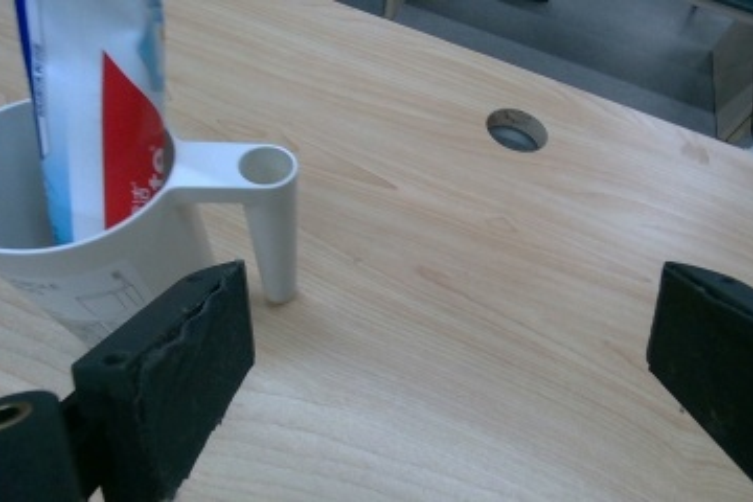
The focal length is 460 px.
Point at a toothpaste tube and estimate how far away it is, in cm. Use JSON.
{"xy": [90, 40], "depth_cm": 14.1}
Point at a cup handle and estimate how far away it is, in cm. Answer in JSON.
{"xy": [229, 172], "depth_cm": 16.2}
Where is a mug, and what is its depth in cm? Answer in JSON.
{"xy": [90, 279], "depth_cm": 15.1}
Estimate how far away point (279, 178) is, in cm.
17.8
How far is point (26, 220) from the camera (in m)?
0.18
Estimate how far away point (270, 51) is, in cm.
36.4
